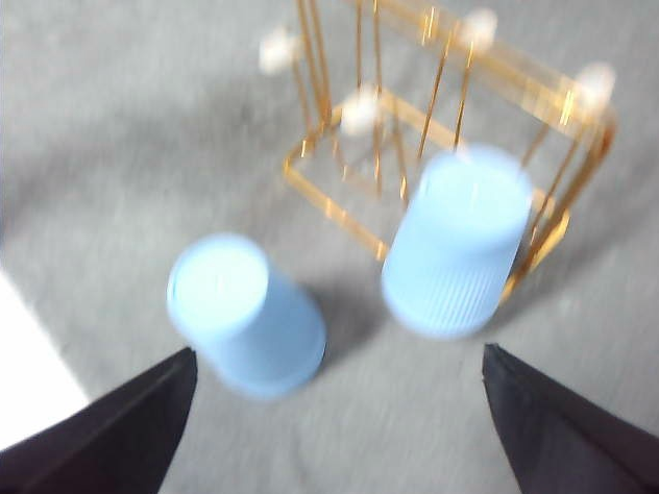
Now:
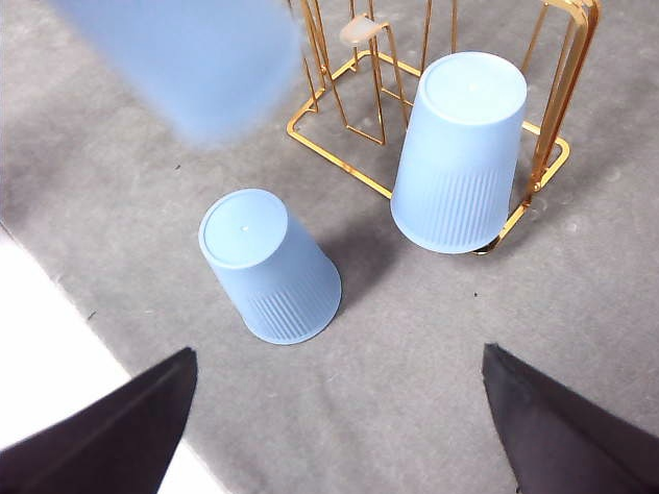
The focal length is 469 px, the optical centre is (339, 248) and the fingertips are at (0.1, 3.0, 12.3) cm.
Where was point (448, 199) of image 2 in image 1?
[442, 289]
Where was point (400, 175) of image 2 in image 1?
[394, 251]
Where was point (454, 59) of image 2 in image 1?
[457, 163]
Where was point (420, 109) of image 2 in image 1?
[419, 207]
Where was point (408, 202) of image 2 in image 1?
[400, 283]
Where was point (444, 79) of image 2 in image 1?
[446, 184]
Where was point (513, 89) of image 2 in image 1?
[515, 202]
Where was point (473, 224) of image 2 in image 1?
[466, 309]
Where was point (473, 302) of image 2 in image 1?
[459, 373]
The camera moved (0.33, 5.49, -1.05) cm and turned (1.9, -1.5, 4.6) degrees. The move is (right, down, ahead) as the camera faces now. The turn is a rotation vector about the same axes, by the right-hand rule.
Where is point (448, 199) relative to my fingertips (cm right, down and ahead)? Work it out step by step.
Same point in image 1: (442, 289)
Lens distortion: small
Without the rotation = (442, 289) rotated by (-1.9, 1.5, -4.6) degrees = (459, 296)
Parallax in y = 296 - 199 = 97 px
Pixels from centre = 296 - 248 = 48 px
Depth = (focal length × move down - pixels from centre × move ahead) / parallax = (469 × 5.49 - 48 × (-1.05)) / 97 = (2574.81 - (-50.4)) / 97 = 2625.21 / 97 = 27.1 cm
Right of the camera = (x - centre x) × depth / focal length = (448 - 339) × 27.1 / 469 = 6.3 cm
Down from the camera = (y - centre y) × depth / focal length = (199 - 248) × 27.1 / 469 = -2.8 cm
From the fingertips = (right, down, depth) - fingertips = (6.3, -2.8, 27.1) - (0.1, 3.0, 12.3) = (6.2, -5.8, 14.8) cm
Between the fingers? no
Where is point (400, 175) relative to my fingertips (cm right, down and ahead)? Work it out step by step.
Same point in image 1: (394, 251)
Lens distortion: small
Without the rotation = (394, 251) rotated by (-1.9, 1.5, -4.6) degrees = (407, 262)
Parallax in y = 262 - 175 = 87 px
Pixels from centre = 262 - 248 = 14 px
Depth = (focal length × move down - pixels from centre × move ahead) / parallax = (469 × 5.49 - 14 × (-1.05)) / 87 = (2574.81 - (-14.7)) / 87 = 2589.51 / 87 = 29.8 cm
Right of the camera = (x - centre x) × depth / focal length = (400 - 339) × 29.8 / 469 = 3.9 cm
Down from the camera = (y - centre y) × depth / focal length = (175 - 248) × 29.8 / 469 = -4.6 cm
From the fingertips = (right, down, depth) - fingertips = (3.9, -4.6, 29.8) - (0.1, 3.0, 12.3) = (3.8, -7.6, 17.5) cm
Between the fingers? no
